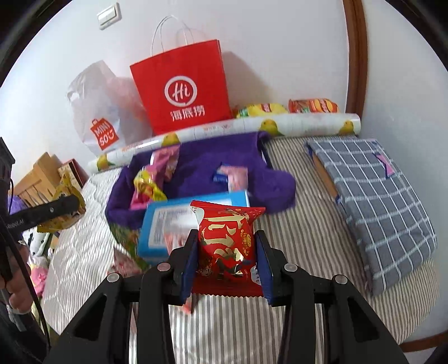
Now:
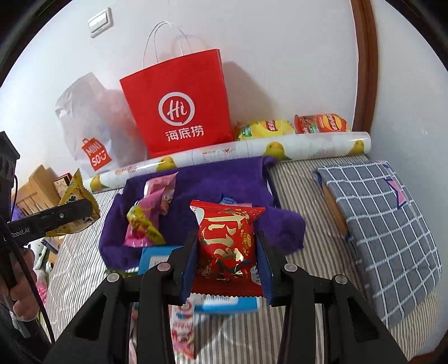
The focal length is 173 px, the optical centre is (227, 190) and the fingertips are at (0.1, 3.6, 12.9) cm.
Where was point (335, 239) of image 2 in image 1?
[326, 201]
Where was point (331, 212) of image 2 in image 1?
[320, 177]
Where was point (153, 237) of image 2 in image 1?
[158, 198]
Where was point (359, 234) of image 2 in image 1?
[346, 193]
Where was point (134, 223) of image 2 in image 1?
[140, 187]
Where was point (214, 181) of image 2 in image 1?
[214, 154]
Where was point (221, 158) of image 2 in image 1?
[220, 134]
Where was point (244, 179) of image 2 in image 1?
[241, 151]
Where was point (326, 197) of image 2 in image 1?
[316, 165]
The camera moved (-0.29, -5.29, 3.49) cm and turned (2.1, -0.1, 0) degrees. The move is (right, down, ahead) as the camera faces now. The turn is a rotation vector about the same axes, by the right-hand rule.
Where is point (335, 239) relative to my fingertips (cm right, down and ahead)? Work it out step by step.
In image 1: (326, 201)
Lens distortion: too large to triangulate
Estimated depth: about 24.3 cm
Right of the camera: about 18.3 cm
Down from the camera: about 8.2 cm
From the fingertips = (right, down, depth) - fingertips = (18.3, 8.2, 24.3) - (0.1, 3.6, 12.9) = (18.2, 4.6, 11.4) cm
If I closed now, would that point be between the fingertips? no
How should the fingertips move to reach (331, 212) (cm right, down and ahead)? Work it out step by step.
In image 1: (320, 177)
Lens distortion: too large to triangulate
Estimated depth: about 28.2 cm
Right of the camera: about 19.6 cm
Down from the camera: about 4.0 cm
From the fingertips = (right, down, depth) - fingertips = (19.6, 4.0, 28.2) - (0.1, 3.6, 12.9) = (19.5, 0.4, 15.3) cm
If I closed now, would that point be between the fingertips? no
